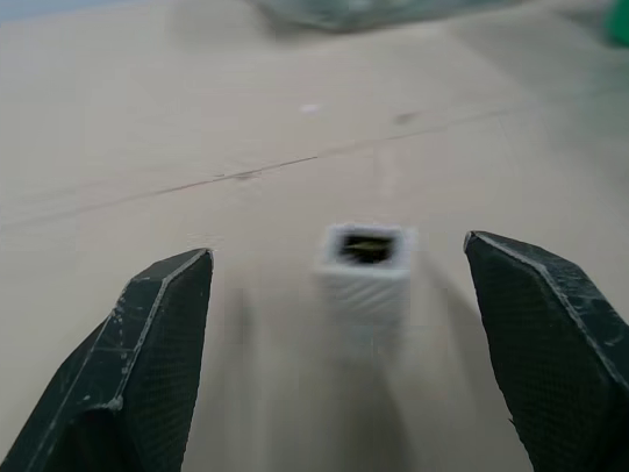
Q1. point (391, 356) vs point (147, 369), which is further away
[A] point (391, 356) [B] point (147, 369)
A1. [A]

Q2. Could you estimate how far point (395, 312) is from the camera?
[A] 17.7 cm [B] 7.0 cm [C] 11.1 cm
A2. [C]

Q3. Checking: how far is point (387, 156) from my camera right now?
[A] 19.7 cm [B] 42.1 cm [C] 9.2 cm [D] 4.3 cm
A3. [A]

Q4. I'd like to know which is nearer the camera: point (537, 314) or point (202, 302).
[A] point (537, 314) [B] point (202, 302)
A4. [A]

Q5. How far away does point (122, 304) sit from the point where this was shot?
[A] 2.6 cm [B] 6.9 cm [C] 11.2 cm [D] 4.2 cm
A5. [B]

